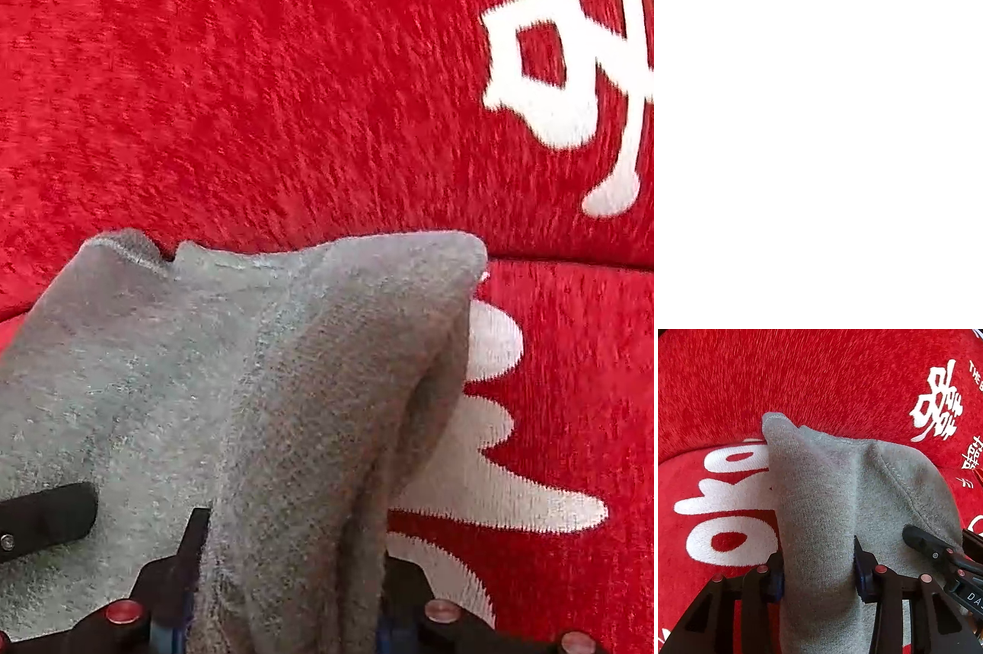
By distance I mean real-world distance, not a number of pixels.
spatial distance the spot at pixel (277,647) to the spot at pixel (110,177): 240 mm
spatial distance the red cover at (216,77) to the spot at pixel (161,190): 71 mm
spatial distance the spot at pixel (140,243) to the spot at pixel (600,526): 261 mm
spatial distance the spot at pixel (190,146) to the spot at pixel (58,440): 152 mm
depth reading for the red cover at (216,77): 191 mm
